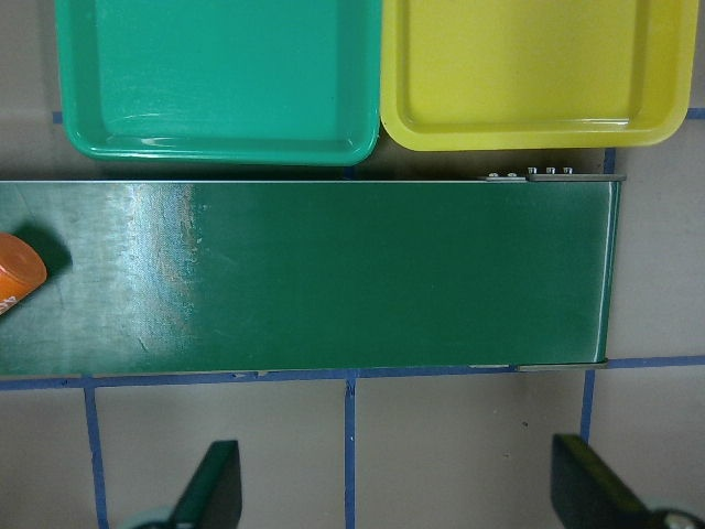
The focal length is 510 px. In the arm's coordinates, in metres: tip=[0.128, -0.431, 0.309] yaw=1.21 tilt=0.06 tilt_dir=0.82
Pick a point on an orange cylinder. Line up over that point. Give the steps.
Orange cylinder: pixel (23, 270)
Spot straight below the gripper: (352, 296)
Gap right in the image ~ -0.236 m
Gap up in the image ~ 0.030 m
Image right, in the arm's axes = (cos(yaw), sin(yaw)) = (cos(1.21), sin(1.21)) = (0.353, 0.936)
Image up, in the arm's axes = (-sin(yaw), cos(yaw)) = (-0.936, 0.353)
Move = gap right * image right + gap up * image up = -0.236 * (0.353, 0.936) + 0.030 * (-0.936, 0.353) = (-0.111, -0.210) m
Goal = tip + move = (0.128, -0.431) + (-0.111, -0.210) = (0.017, -0.641) m
Length of the move = sqrt((-0.111)**2 + (-0.210)**2) = 0.238 m
Lined up before moving (within 0.02 m)? 0.238 >= 0.02, so no
